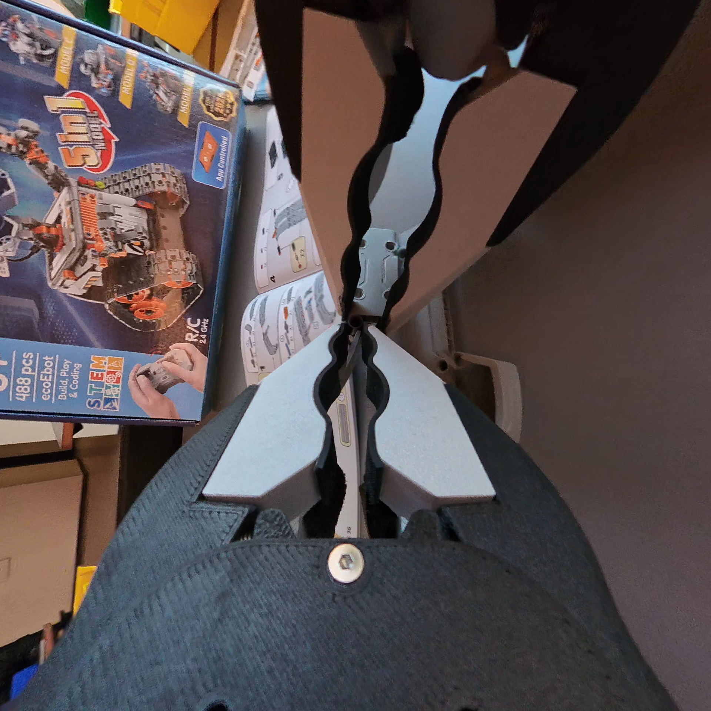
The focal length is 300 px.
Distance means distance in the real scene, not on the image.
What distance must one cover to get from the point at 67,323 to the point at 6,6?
0.776ft

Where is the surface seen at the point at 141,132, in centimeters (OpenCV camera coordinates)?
(-18.1, -18.9, 25.2)

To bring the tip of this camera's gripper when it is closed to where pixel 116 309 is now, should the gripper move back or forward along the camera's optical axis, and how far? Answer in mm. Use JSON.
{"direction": "forward", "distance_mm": 104}

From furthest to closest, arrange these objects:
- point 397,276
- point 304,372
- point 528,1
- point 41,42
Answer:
point 41,42, point 397,276, point 304,372, point 528,1

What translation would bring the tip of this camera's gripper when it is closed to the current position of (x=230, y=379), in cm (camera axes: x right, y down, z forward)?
(-12.8, 3.9, 15.6)

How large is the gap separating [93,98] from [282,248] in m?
0.193

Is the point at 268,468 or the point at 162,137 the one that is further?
the point at 162,137

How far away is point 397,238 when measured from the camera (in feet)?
0.552

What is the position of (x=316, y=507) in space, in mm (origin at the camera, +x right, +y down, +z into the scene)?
(-25, 96, 188)

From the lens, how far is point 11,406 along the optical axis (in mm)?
242

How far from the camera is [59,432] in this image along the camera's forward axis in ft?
4.187

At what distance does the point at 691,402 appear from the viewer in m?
0.093

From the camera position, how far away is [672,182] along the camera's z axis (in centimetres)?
10.0

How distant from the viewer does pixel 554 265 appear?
0.398ft

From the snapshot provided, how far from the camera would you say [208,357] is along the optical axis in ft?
0.932

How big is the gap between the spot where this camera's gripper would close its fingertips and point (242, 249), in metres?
0.218

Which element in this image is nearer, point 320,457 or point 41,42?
point 320,457

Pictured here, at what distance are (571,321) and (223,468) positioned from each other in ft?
0.426

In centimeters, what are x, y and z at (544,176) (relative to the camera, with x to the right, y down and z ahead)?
(5.0, -4.8, 8.0)

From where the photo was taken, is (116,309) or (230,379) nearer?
(116,309)

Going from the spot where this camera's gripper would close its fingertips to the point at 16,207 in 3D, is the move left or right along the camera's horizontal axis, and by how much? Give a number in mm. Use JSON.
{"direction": "left", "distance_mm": 263}

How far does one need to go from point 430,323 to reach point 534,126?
0.088 m

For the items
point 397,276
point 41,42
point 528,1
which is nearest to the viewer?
point 528,1

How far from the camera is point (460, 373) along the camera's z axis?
0.144m

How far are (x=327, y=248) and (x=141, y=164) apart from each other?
0.251 m

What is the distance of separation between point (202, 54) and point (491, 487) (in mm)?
672

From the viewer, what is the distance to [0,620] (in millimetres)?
4749
